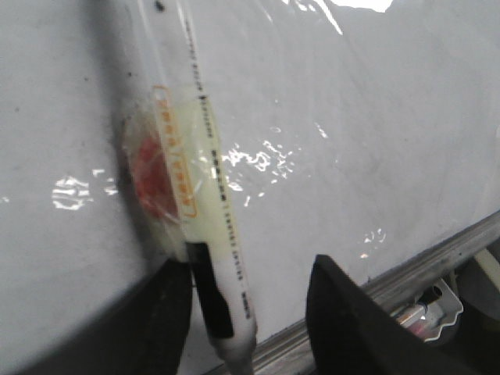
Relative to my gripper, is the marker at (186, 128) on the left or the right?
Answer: left
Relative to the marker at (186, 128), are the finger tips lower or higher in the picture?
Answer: lower
